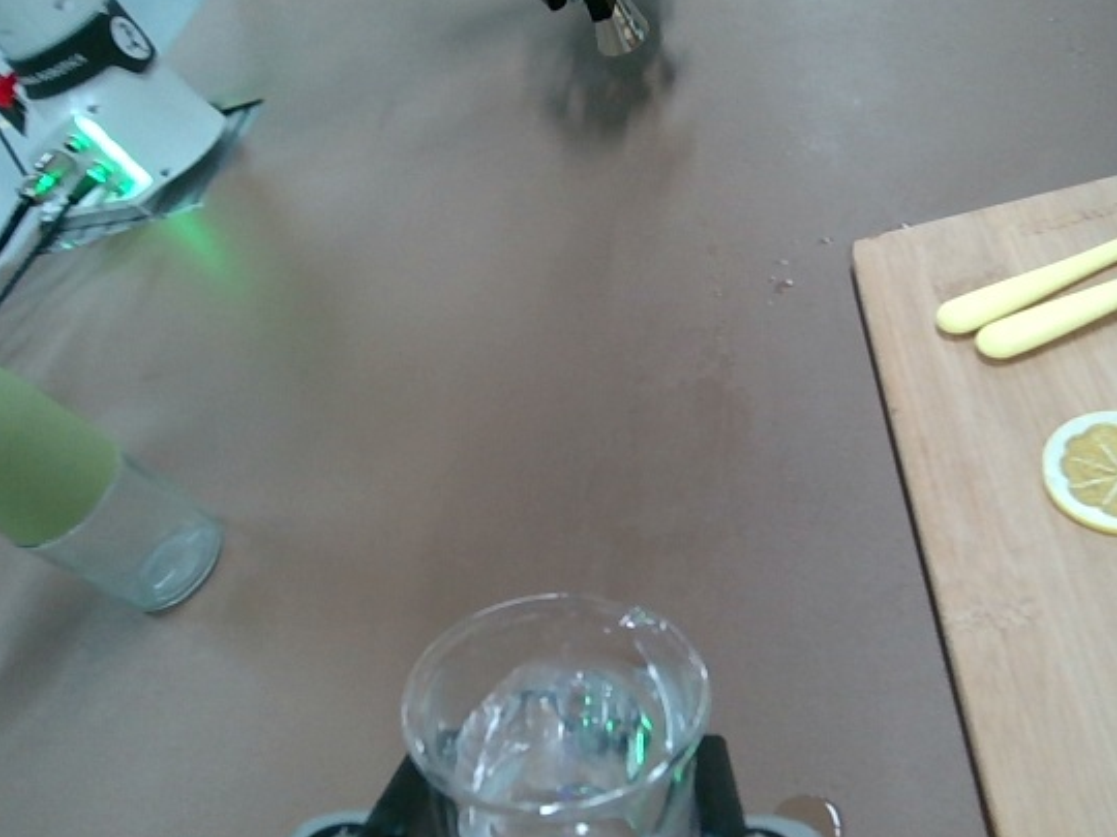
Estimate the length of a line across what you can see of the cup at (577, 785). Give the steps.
Physical size ≈ 4.2 cm
Edge pixels: (432, 783), (692, 787)
Apparent size = sqrt((692 - 432)^2 + (787 - 783)^2) = 260 px
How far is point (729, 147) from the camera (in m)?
0.567
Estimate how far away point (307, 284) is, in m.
0.645
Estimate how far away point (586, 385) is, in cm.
47.9
